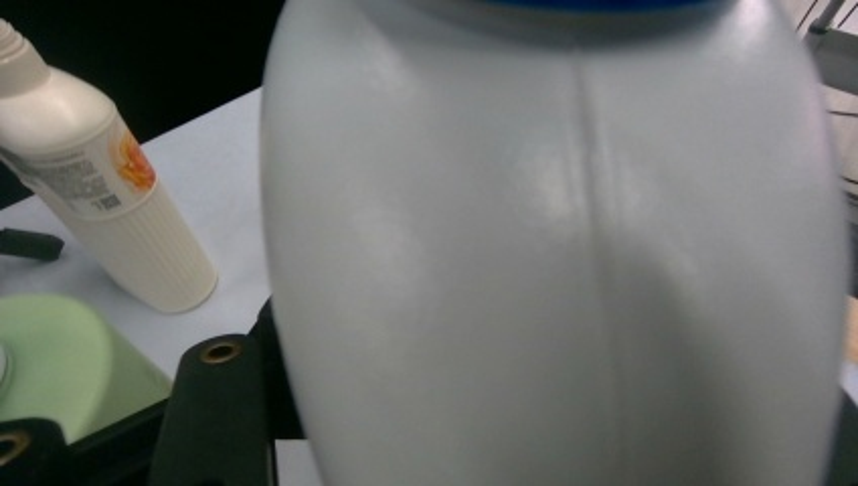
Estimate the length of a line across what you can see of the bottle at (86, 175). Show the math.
Actual span ≈ 6.6 cm
Edge pixels: (51, 209), (130, 134)
Span in the image = sqrt((130 - 51)^2 + (209 - 134)^2) = 109 px
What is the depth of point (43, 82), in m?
0.234
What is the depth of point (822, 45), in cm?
123.9
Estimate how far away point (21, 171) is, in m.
0.242
